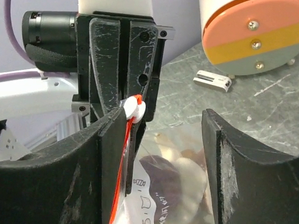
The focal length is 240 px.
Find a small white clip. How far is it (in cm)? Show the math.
Location: (214, 80)
Edge pixels: (196, 76), (230, 86)
Apparent span = sqrt((230 - 196)^2 + (86 - 76)^2) = 35 px
Real span: about 10.3 cm
Depth = focal length * real span / apparent span = 240 * 10.3 / 35 = 70.6 cm
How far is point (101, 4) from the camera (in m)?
0.184
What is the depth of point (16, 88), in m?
0.301
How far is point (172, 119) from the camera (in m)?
0.669
